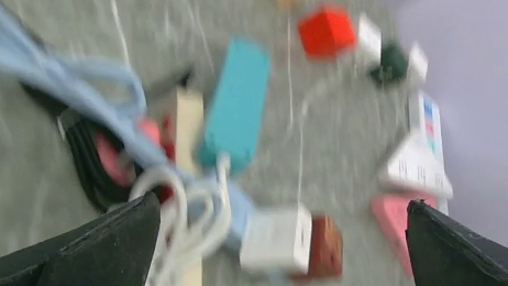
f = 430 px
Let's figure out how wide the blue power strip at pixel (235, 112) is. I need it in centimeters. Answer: 5.2 cm
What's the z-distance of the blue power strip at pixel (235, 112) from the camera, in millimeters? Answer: 416 mm
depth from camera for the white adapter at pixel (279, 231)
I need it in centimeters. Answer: 39.4 cm
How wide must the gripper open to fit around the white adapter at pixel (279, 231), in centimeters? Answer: 6.2 cm
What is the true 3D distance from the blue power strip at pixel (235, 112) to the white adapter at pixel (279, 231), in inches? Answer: 4.8 in
